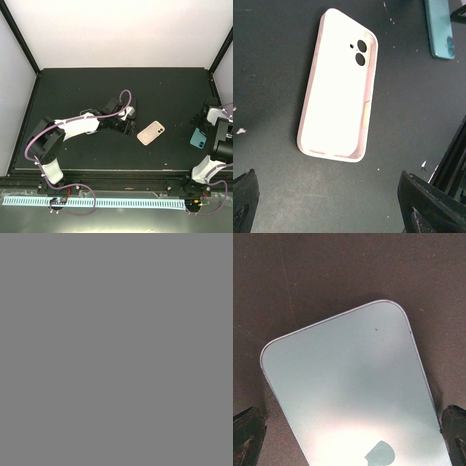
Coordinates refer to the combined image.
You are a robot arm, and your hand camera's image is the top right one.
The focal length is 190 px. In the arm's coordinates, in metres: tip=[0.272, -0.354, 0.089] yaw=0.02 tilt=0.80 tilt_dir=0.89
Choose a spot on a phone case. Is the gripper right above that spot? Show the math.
Phone case: pixel (339, 87)
Spot straight below the gripper: (275, 167)
Error right in the image ≈ 0.063 m
Error up in the image ≈ 0.078 m
Image right, in the arm's axes = (cos(yaw), sin(yaw)) = (cos(0.02), sin(0.02)) = (1.000, 0.020)
Image up, in the arm's axes = (-sin(yaw), cos(yaw)) = (-0.020, 1.000)
Move = error right × image right + error up × image up = 0.063 × (1.000, 0.020) + 0.078 × (-0.020, 1.000) = (0.061, 0.079) m
New position = tip + move = (0.272, -0.354) + (0.061, 0.079) = (0.333, -0.275) m
Length of the move = √(0.061² + 0.079²) = 0.100 m
Lined up (within 0.02 m)? 0.100 ≥ 0.02, so no
